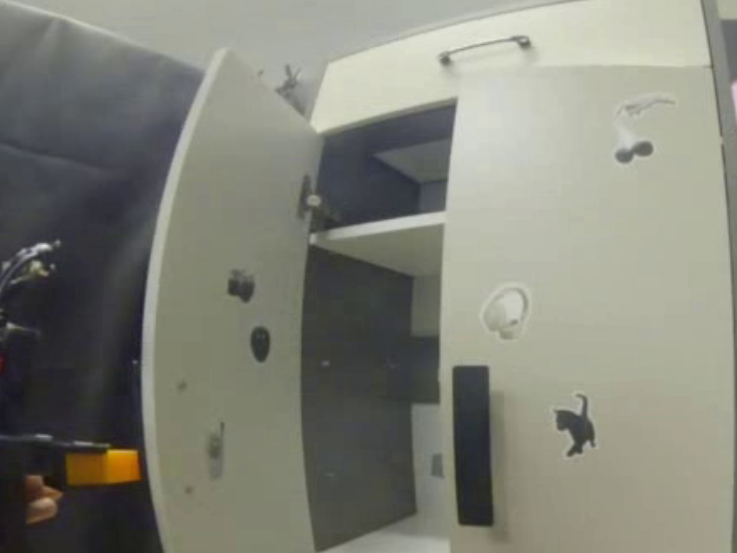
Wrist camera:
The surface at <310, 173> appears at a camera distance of 0.681 m.
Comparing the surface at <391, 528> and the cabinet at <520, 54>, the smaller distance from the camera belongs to the cabinet at <520, 54>.
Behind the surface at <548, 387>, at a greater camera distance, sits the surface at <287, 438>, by 0.176 m.
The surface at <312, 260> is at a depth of 0.679 m.
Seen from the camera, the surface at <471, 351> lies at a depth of 0.478 m.
